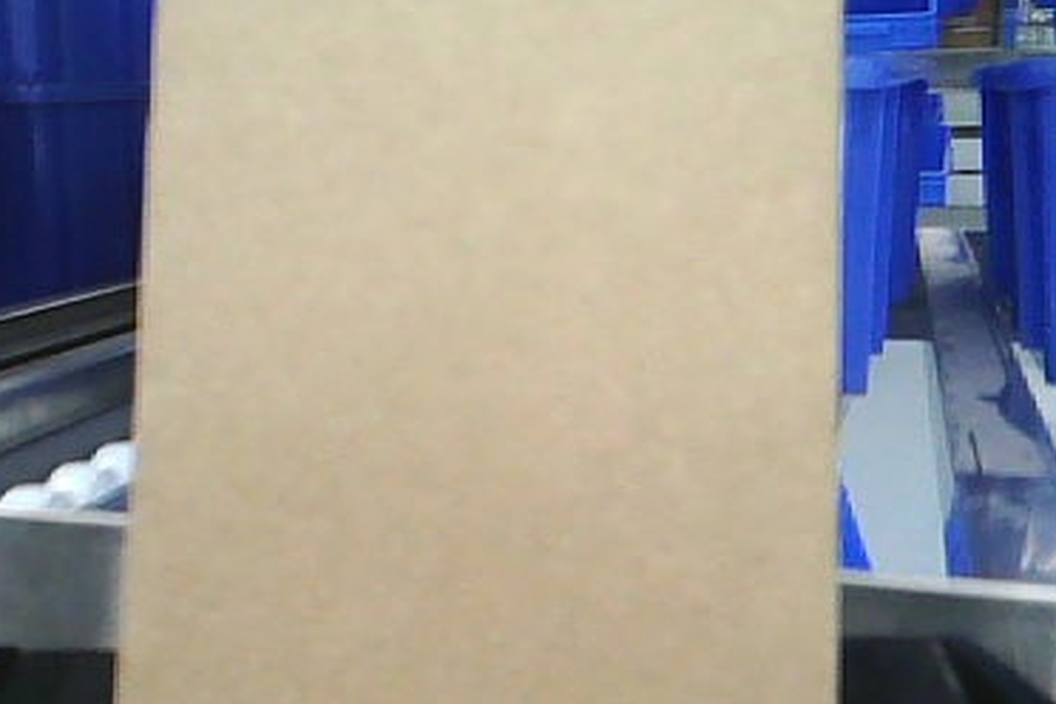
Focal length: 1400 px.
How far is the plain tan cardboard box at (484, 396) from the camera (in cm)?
9.5
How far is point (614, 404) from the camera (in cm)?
9.3
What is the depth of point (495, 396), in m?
0.094
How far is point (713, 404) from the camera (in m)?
0.093
